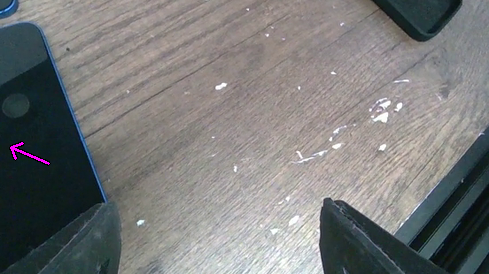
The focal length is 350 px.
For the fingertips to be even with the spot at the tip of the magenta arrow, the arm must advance 10.0cm.
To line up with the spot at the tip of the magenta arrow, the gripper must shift left.
